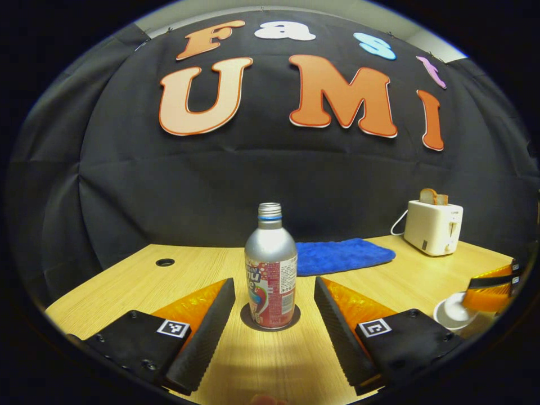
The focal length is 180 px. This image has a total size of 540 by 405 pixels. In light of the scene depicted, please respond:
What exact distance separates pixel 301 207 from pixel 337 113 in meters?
0.334

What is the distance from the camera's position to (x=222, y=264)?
407 mm

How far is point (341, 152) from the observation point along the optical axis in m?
0.476

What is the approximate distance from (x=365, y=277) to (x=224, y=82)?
675 mm

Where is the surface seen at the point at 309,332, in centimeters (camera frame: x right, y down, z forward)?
(5.1, 19.3, 17.4)

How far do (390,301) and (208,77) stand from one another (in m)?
0.771

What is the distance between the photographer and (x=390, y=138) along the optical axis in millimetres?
475

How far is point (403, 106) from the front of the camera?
44.7cm

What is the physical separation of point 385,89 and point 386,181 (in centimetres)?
39.7

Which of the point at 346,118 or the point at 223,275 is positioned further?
the point at 346,118

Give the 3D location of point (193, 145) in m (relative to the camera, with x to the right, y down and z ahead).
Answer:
(-0.212, -0.181, 0.447)

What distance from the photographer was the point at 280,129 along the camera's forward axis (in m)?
0.447

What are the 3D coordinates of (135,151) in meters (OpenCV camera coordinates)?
(-0.433, -0.190, 0.438)

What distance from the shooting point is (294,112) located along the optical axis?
43.5 cm

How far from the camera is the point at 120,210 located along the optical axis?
1.523 ft

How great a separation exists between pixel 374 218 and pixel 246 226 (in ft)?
1.395

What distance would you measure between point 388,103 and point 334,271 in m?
0.629

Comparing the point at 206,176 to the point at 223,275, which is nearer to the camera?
the point at 223,275

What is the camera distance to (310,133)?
45.5 cm

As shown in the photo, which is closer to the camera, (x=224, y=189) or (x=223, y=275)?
(x=223, y=275)

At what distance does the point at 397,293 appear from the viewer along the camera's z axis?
0.752ft

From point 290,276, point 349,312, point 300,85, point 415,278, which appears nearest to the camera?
point 349,312

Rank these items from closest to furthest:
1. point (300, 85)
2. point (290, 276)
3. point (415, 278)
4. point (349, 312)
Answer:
point (349, 312) → point (290, 276) → point (415, 278) → point (300, 85)
